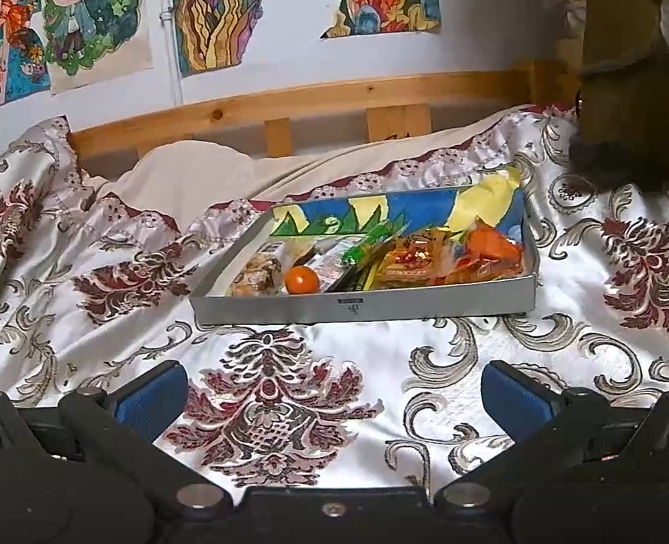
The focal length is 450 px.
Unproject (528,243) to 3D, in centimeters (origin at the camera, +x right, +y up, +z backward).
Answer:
(19.4, 2.7, -42.5)

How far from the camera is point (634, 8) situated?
35.0 centimetres

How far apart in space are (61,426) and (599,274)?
1.508ft

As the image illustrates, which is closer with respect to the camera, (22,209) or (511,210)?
(511,210)

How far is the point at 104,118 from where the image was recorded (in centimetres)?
83.9

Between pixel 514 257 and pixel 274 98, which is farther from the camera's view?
pixel 274 98

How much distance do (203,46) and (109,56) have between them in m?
0.21

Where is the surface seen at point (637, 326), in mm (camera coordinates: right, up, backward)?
(263, -50, -331)

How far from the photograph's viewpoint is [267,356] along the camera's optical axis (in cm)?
39.5

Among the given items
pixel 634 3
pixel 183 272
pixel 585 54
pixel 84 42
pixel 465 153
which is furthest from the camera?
pixel 84 42

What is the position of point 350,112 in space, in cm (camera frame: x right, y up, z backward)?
(3.0, 29.3, -80.2)

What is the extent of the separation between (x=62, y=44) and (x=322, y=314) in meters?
0.84

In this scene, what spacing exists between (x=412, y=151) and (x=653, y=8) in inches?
17.86

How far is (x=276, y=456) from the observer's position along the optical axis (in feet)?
1.01

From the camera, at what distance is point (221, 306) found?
468 millimetres

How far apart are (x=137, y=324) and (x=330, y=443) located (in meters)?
0.27

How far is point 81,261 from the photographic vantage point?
53.8cm

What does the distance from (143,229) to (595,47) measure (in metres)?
0.66

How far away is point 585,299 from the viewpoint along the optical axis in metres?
0.38

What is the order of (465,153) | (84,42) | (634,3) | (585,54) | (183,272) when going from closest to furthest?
(634,3)
(585,54)
(183,272)
(465,153)
(84,42)

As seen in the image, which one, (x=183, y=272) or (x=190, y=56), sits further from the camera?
(x=190, y=56)

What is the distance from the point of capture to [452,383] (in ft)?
1.11

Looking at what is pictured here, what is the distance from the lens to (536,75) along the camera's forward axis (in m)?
0.74
